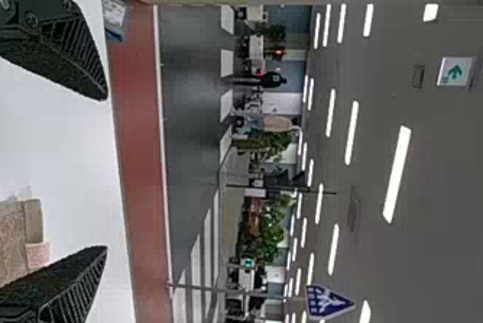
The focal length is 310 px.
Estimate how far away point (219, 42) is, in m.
5.961
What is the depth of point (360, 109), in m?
5.778
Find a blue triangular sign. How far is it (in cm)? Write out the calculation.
Location: (328, 304)
Edge pixels: (307, 301), (353, 301)
Span in the image = 353 - 307 = 46 px
Real span: about 48.5 cm
Depth = focal length * real span / span in the image = 310 * 48.5 / 46 = 326.8 cm
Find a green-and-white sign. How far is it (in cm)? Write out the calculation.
Location: (454, 70)
Edge pixels: (440, 71), (470, 71)
Span in the image = 470 - 440 = 30 px
Real span: about 22.9 cm
Depth = focal length * real span / span in the image = 310 * 22.9 / 30 = 236.6 cm
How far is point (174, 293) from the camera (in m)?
3.893
